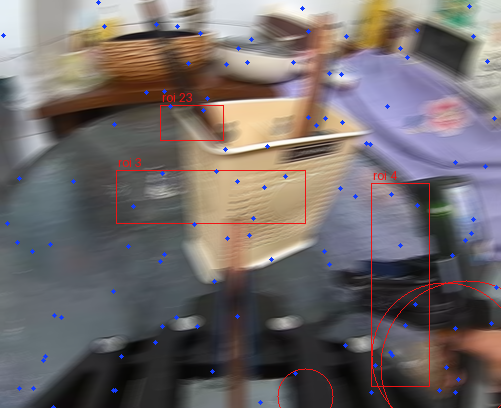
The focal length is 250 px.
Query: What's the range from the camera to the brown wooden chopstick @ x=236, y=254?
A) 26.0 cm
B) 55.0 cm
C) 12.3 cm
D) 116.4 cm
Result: C
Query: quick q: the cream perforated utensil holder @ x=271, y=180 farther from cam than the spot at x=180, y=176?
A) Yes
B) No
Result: B
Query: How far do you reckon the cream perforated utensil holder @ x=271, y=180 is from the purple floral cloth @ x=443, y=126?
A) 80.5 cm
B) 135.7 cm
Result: A
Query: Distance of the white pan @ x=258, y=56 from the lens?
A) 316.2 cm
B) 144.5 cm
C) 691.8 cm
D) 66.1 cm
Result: D
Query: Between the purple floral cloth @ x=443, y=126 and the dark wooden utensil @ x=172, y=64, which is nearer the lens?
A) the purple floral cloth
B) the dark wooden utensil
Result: B
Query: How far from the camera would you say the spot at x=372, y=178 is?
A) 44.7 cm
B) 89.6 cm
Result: A
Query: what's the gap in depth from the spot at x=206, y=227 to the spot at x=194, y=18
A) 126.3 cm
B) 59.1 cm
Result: B
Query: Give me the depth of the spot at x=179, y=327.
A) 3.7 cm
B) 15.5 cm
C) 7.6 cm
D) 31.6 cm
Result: C
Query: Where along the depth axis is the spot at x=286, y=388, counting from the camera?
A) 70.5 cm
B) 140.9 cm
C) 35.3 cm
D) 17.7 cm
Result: D
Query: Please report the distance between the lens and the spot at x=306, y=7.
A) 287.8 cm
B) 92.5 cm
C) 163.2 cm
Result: B
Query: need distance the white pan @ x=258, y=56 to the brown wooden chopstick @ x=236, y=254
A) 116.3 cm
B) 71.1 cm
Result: B
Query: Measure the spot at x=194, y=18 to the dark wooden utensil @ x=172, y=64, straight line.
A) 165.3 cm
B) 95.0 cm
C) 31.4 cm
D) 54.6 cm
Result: B
